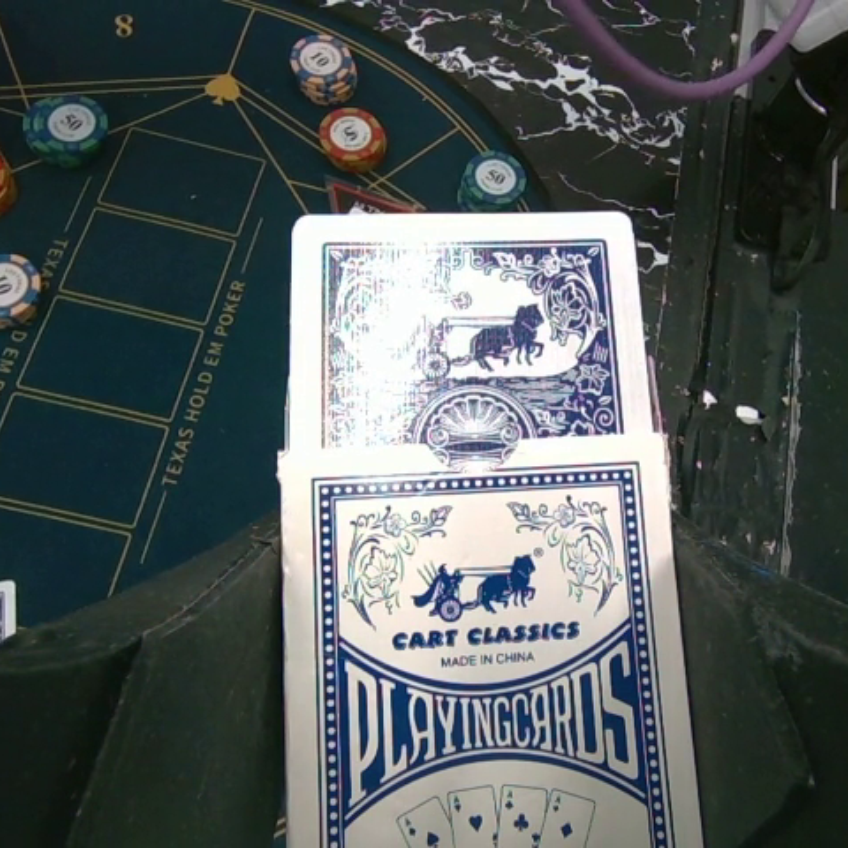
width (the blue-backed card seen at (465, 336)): 2.4 inches
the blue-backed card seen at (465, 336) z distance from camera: 4.8 inches
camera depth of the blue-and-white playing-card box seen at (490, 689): 4.2 inches
